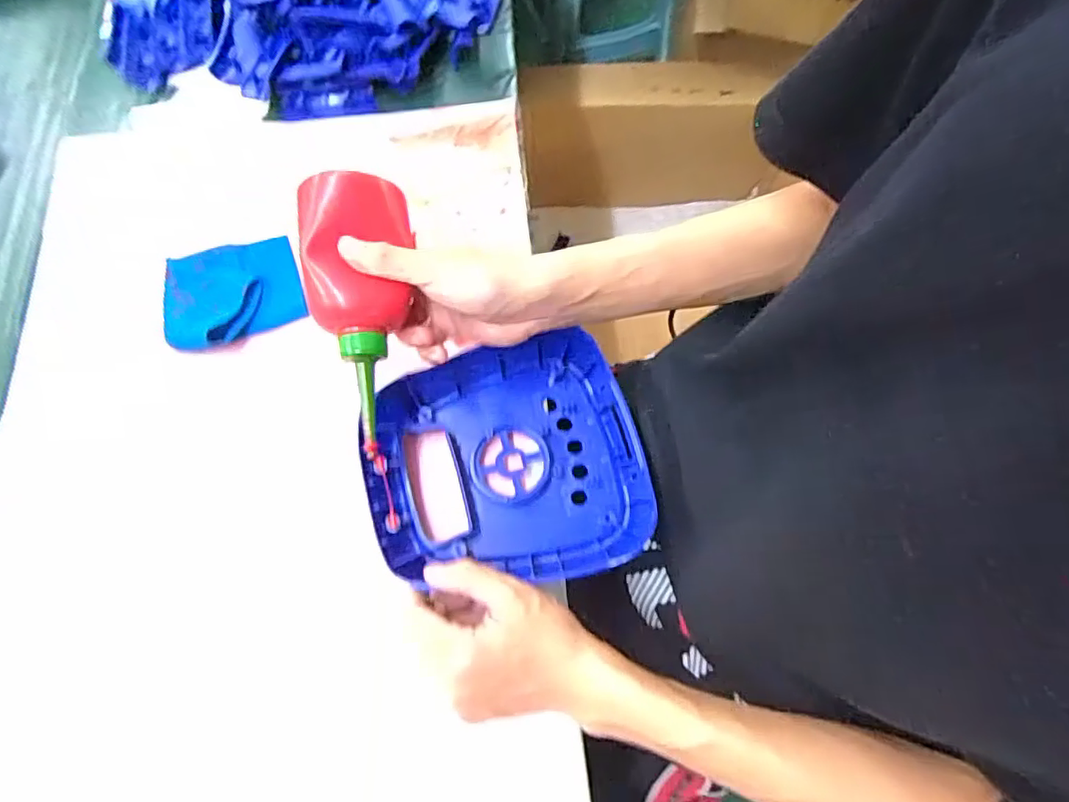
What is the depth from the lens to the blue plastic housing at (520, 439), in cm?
40.5
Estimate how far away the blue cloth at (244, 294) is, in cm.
45.2
